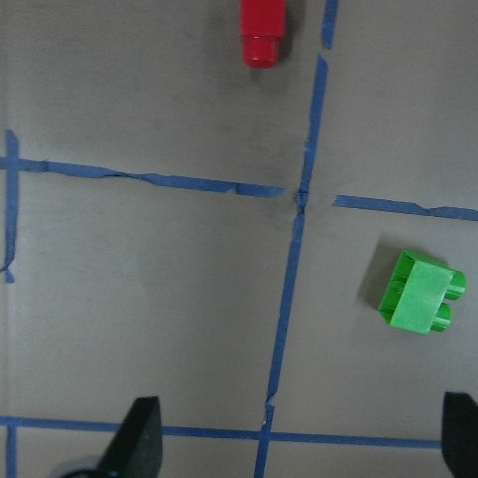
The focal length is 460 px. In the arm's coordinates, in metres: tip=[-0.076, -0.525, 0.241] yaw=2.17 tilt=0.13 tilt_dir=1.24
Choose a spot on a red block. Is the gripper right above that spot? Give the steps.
Red block: at (263, 25)
Where the gripper would land: (257, 250)
Error right in the image ≈ 0.005 m
Error up in the image ≈ 0.176 m
Image right, in the arm's axes = (cos(yaw), sin(yaw)) = (cos(2.17), sin(2.17)) = (-0.564, 0.826)
Image up, in the arm's axes = (-sin(yaw), cos(yaw)) = (-0.826, -0.564)
Move = error right · image right + error up · image up = 0.005 · (-0.564, 0.826) + 0.176 · (-0.826, -0.564) = (-0.148, -0.095) m
New position = tip + move = (-0.076, -0.525) + (-0.148, -0.095) = (-0.224, -0.620) m
Distance to move = √((-0.148)² + (-0.095)²) = 0.176 m
Lined up (within 0.02 m)? 0.176 ≥ 0.02, so no
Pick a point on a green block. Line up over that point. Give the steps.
Green block: at (421, 291)
Where the gripper would land: (257, 250)
Error right in the image ≈ 0.137 m
Error up in the image ≈ -0.033 m
Image right, in the arm's axes = (cos(yaw), sin(yaw)) = (cos(2.17), sin(2.17)) = (-0.564, 0.826)
Image up, in the arm's axes = (-sin(yaw), cos(yaw)) = (-0.826, -0.564)
Move = error right · image right + error up · image up = 0.137 · (-0.564, 0.826) + (-0.033) · (-0.826, -0.564) = (-0.050, 0.132) m
New position = tip + move = (-0.076, -0.525) + (-0.050, 0.132) = (-0.126, -0.393) m
Distance to move = √((-0.050)² + 0.132²) = 0.141 m
Lined up before the move (within 0.02 m)? 0.141 ≥ 0.02, so no
